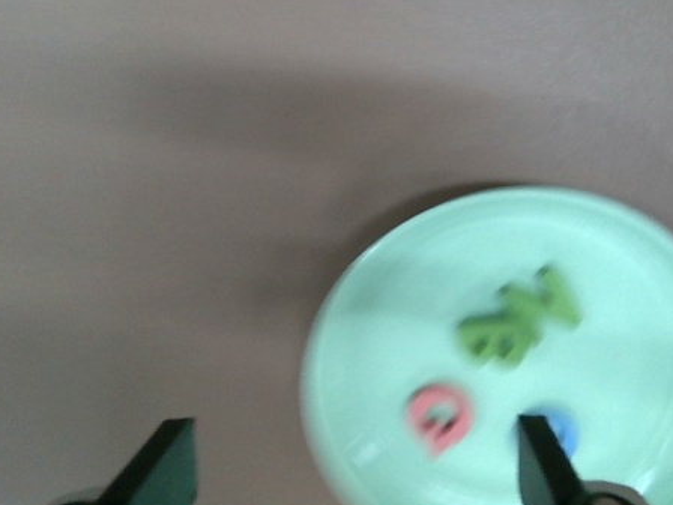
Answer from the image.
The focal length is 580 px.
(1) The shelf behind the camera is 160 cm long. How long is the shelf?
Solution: 160 cm.
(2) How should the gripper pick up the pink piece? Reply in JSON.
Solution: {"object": "pink piece", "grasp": "pinch across its outer edges", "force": "gentle", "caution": "avoid pressing down on the dish or bumping nearby pieces"}
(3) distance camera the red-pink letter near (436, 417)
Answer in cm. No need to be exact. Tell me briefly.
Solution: About 30 cm.
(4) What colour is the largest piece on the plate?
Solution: Green.
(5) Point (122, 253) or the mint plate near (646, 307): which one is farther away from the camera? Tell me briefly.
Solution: Point (122, 253) sits farther back.
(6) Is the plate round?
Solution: Yes, it's round.
